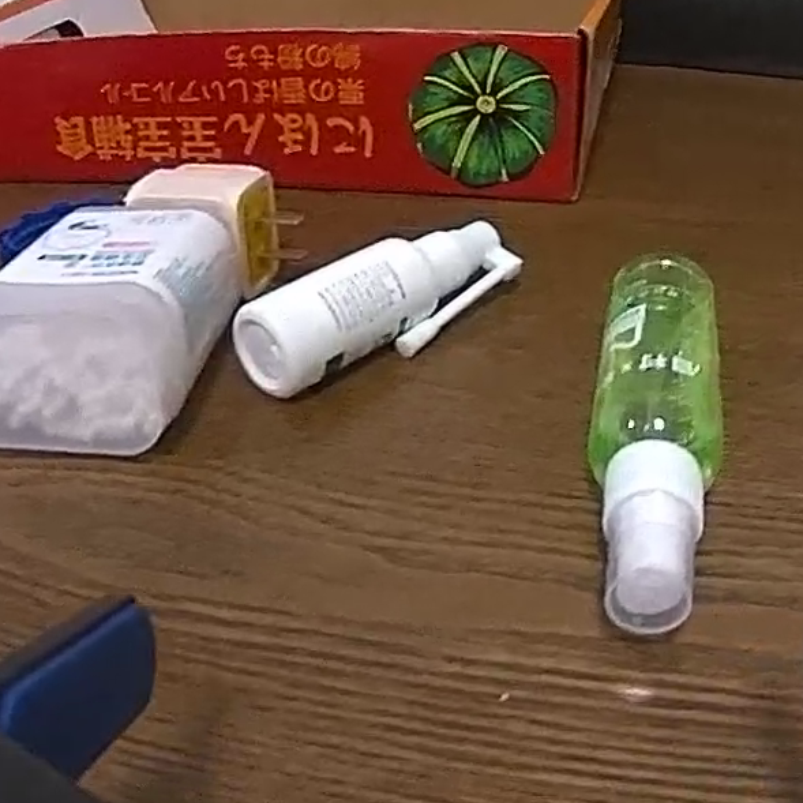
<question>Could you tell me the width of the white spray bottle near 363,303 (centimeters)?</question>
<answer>3.0 cm</answer>
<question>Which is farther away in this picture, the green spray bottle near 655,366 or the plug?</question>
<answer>the plug</answer>
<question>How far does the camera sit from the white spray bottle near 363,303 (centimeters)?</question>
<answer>28.6 cm</answer>
